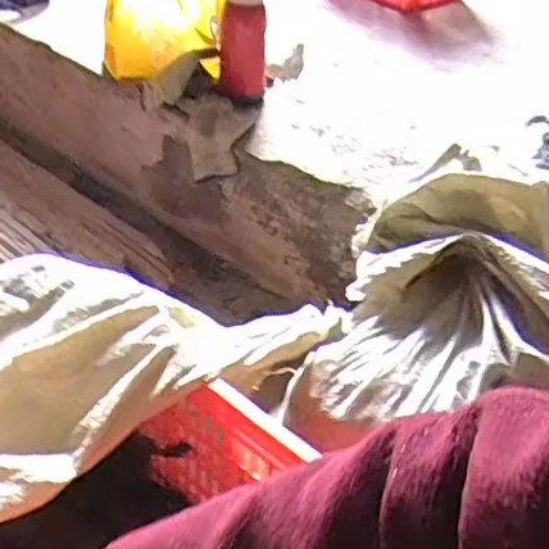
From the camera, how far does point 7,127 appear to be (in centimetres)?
172.2

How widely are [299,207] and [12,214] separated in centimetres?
54.5

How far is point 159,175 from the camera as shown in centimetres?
135.7

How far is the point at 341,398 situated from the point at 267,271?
1.711 feet

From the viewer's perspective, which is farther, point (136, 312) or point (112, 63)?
point (112, 63)

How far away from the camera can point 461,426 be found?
0.306 metres

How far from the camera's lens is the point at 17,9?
1607 millimetres

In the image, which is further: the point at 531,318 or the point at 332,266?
the point at 332,266

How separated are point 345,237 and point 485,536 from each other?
83.5cm

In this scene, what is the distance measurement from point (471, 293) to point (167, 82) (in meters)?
0.703

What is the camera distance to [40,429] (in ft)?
2.165

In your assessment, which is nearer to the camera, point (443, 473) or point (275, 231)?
point (443, 473)

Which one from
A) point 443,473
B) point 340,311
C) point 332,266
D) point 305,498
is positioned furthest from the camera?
point 332,266

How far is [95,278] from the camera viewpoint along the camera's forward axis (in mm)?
789

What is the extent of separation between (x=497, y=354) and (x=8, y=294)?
51.5 centimetres

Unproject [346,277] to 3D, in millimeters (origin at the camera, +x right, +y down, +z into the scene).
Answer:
(109, 5, 1103)

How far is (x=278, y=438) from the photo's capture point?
636mm

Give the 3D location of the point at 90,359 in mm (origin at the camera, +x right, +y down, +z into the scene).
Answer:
(-173, 80, 684)

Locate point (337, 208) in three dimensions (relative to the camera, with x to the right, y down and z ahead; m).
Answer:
(0.095, -0.099, 1.098)

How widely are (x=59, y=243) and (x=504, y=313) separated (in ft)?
2.576

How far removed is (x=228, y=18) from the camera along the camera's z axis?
1.269m

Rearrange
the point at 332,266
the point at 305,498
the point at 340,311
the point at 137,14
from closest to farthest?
the point at 305,498, the point at 340,311, the point at 332,266, the point at 137,14

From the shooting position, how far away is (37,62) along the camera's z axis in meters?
1.486
